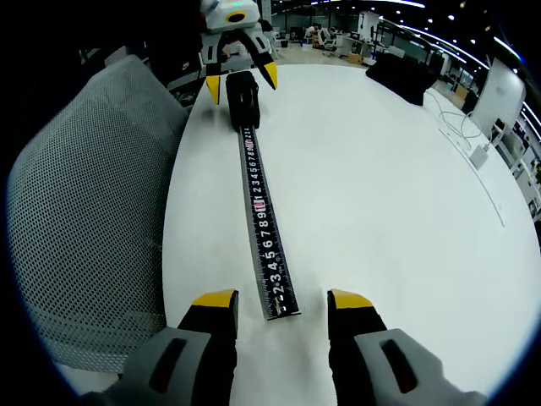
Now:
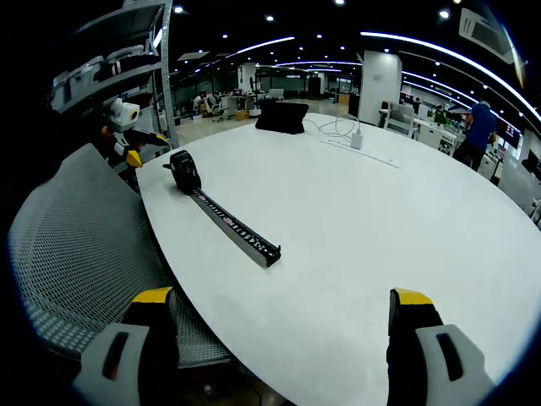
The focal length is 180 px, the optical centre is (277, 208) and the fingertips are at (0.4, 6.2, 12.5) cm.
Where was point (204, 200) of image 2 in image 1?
[250, 150]
